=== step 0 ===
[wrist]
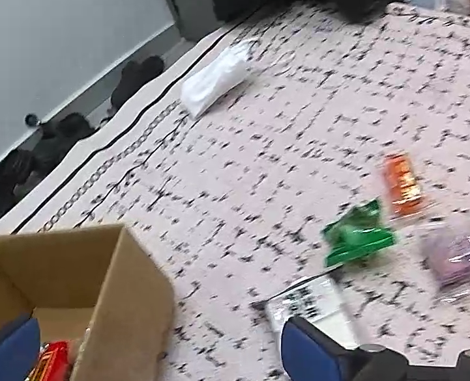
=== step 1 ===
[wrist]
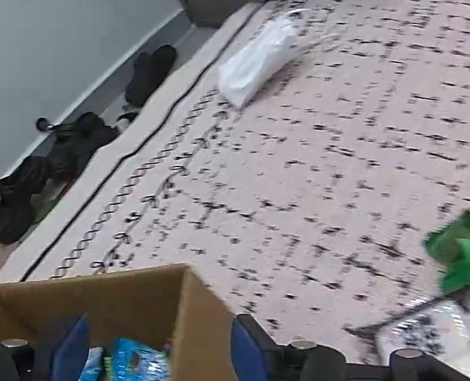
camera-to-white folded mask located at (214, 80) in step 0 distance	52.5 centimetres
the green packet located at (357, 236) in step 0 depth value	33.3 centimetres
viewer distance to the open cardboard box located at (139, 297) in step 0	31.4 centimetres
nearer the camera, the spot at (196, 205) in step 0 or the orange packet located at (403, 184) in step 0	the orange packet located at (403, 184) in step 0
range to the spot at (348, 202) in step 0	39.5 centimetres
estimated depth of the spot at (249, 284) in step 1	33.0 centimetres
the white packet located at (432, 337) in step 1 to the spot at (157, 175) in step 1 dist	28.4 centimetres
